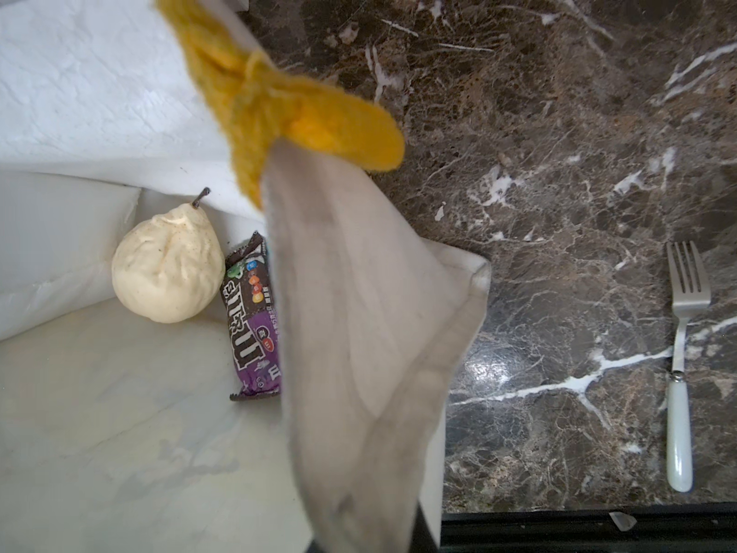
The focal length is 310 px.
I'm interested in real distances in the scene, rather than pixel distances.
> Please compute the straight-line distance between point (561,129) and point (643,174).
Roughly 6.7 cm
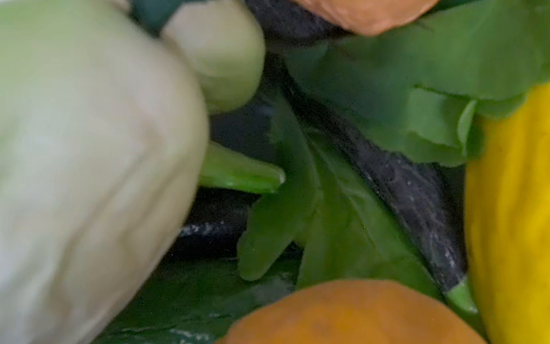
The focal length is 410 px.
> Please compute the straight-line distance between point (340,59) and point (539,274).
Roughly 7.4 cm
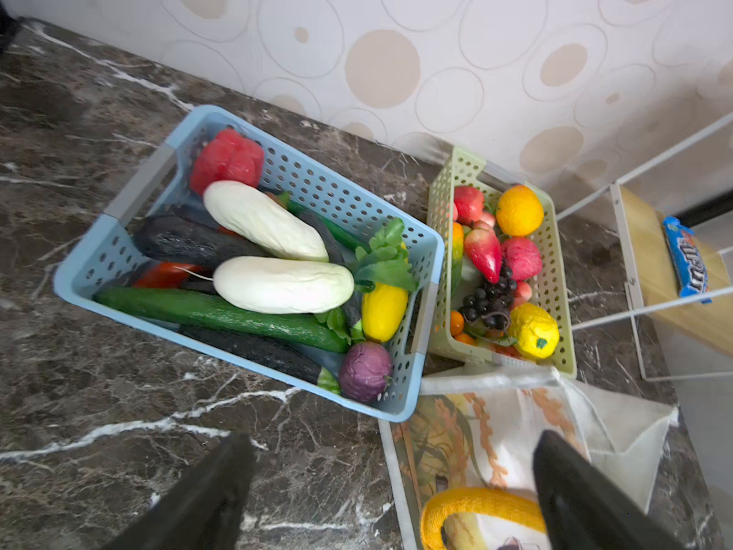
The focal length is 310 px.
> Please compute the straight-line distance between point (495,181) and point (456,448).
Roughly 38.6 cm
